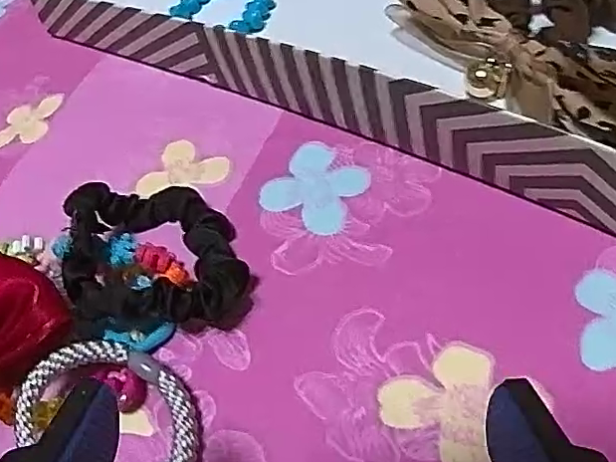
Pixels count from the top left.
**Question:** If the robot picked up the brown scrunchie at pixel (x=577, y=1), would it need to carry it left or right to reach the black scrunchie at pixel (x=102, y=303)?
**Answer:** Left.

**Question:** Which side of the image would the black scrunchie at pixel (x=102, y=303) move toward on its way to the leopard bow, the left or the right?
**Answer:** Right.

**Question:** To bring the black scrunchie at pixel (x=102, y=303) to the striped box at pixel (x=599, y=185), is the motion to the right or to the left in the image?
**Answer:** Right.

